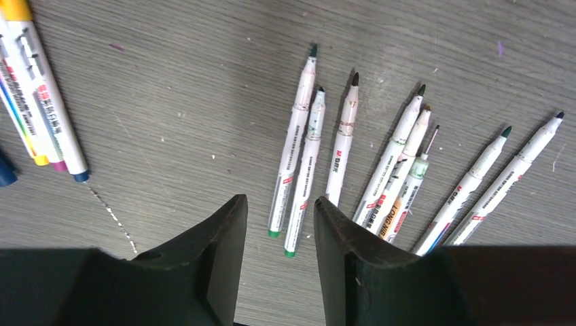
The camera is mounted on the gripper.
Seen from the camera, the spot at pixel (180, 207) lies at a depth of 21.8cm.
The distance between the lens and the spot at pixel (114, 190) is 21.3cm.
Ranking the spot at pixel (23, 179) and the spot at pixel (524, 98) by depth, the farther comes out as the spot at pixel (23, 179).
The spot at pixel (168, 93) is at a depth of 17.7cm.
